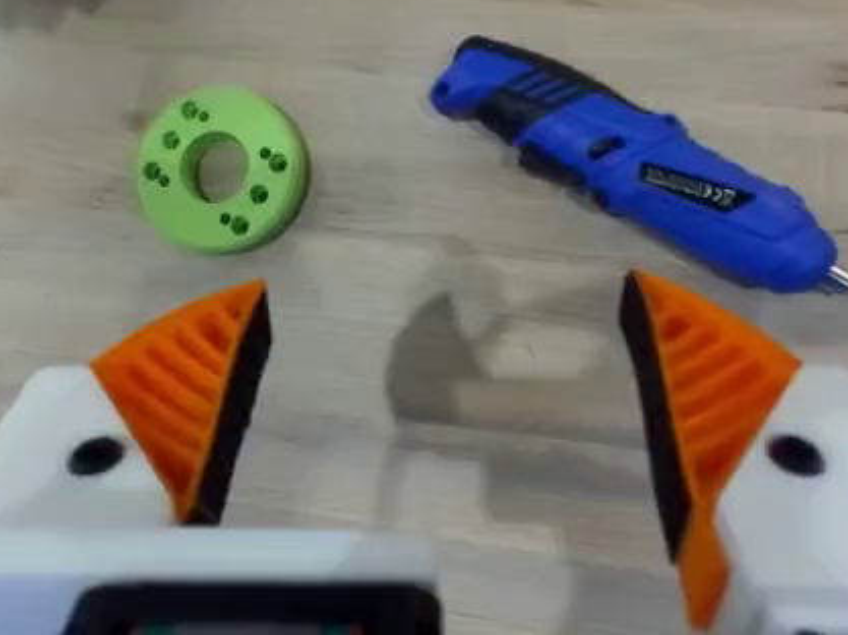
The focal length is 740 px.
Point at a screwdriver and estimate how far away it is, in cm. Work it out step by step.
Location: (639, 161)
Edges: (632, 223), (684, 128)
Span in pixels = √((684 − 632)² + (223 − 128)²) = 108 px
Actual span ≈ 5.0 cm
Distance from the camera = focal length × actual span ÷ span in pixels = 740 × 5.0 ÷ 108 = 34.3 cm
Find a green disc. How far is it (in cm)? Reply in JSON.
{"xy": [222, 167], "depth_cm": 40.7}
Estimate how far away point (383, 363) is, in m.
0.39
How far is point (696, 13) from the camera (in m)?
0.39
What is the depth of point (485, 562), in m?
0.38
